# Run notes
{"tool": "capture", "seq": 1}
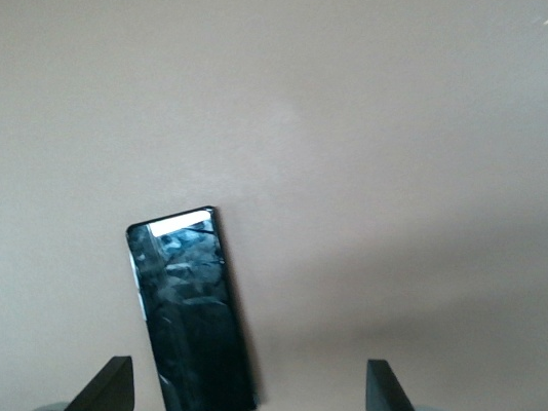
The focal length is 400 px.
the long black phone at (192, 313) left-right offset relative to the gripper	left: 5.4 cm
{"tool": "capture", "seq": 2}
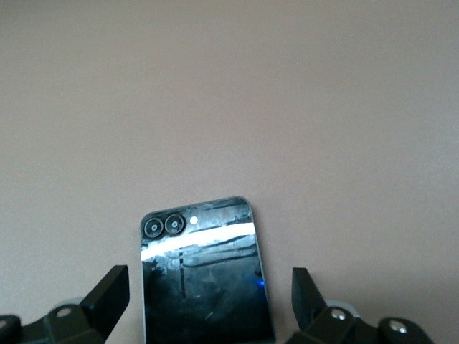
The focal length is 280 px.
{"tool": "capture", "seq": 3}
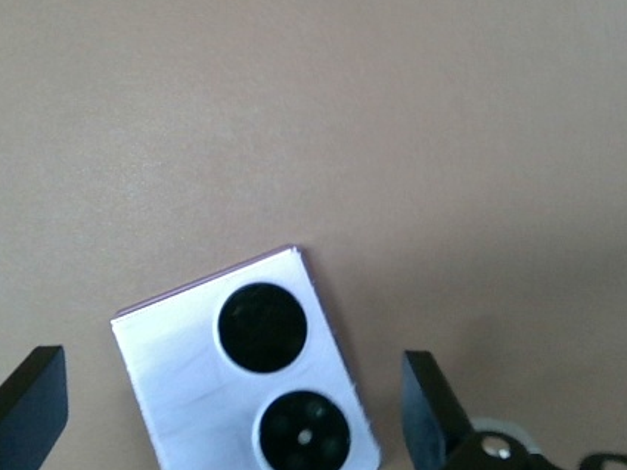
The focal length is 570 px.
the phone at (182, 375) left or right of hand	left
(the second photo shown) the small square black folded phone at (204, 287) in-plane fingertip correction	left: 0.5 cm, down: 0.6 cm
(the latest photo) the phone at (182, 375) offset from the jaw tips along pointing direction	3.9 cm
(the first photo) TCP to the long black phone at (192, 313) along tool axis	13.7 cm
